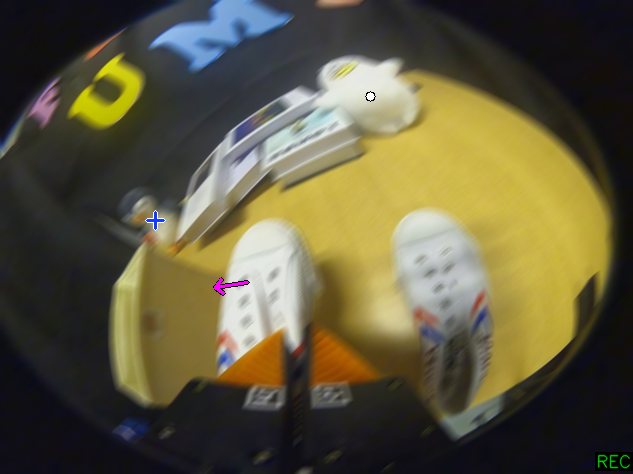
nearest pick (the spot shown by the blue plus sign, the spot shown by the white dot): spot shown by the white dot
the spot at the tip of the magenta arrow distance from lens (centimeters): 31.7
